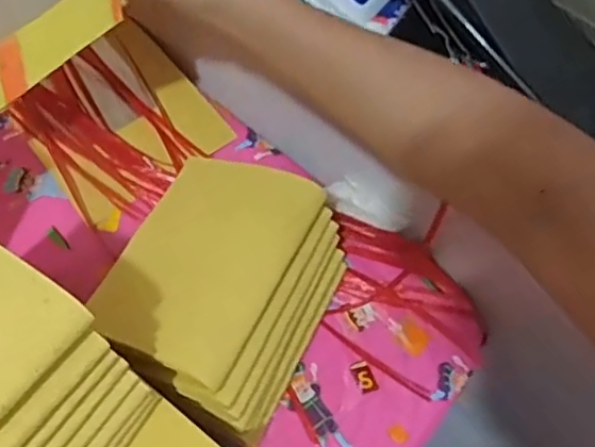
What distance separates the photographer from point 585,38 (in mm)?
479

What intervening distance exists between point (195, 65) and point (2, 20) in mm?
199

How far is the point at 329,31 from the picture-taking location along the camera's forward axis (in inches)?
14.34

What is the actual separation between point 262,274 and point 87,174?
217 mm

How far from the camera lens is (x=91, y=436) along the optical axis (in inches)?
12.80

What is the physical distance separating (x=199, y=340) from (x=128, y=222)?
18.3 centimetres

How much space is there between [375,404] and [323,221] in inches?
5.83

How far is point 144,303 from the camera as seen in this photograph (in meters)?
0.409

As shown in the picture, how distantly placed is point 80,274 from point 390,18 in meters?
0.307

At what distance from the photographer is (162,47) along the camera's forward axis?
24.44 inches

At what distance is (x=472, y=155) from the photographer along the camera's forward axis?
353mm

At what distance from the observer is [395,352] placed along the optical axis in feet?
1.751

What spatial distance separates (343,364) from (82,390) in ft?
0.835

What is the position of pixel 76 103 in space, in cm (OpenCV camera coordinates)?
(-20.4, -11.0, 57.3)

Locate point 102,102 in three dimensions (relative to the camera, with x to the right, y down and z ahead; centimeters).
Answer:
(-18.2, -11.2, 58.3)

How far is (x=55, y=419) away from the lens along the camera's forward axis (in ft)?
0.982

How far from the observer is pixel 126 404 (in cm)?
34.2

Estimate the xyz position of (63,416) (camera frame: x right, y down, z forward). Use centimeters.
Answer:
(-11.5, 9.5, 30.2)
